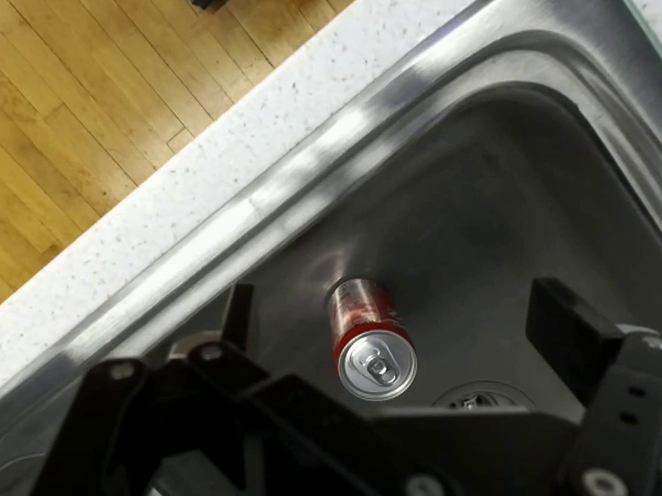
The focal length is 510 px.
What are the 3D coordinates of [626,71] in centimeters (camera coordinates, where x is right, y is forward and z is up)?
(15.8, 28.3, 9.5)

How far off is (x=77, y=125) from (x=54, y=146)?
74 mm

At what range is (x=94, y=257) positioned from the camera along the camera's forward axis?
0.967ft

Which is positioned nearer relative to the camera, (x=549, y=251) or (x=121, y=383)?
(x=121, y=383)

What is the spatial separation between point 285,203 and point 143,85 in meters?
0.951

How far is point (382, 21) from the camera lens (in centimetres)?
27.3

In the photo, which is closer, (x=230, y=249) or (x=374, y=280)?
(x=230, y=249)

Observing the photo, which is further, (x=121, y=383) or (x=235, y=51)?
(x=235, y=51)

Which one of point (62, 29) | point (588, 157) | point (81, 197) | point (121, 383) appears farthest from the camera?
point (81, 197)

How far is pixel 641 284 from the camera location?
0.384 metres

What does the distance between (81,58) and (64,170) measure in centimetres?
25.2

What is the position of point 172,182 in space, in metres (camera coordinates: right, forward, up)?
(-0.092, 0.287, 0.038)

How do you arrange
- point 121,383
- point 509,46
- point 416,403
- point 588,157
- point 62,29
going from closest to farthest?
1. point 121,383
2. point 509,46
3. point 588,157
4. point 416,403
5. point 62,29

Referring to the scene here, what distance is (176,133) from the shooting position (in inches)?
44.11

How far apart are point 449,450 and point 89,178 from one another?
1214 mm

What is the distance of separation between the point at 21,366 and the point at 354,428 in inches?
12.00

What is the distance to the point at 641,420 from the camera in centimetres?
9.0

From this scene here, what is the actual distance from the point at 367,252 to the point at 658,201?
20.7 cm

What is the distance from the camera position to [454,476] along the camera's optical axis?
84 mm

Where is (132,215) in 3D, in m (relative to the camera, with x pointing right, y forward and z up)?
(-0.117, 0.290, 0.019)

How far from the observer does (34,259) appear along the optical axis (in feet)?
3.875

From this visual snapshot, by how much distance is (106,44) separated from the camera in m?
1.066

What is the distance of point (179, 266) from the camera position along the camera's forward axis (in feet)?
0.964
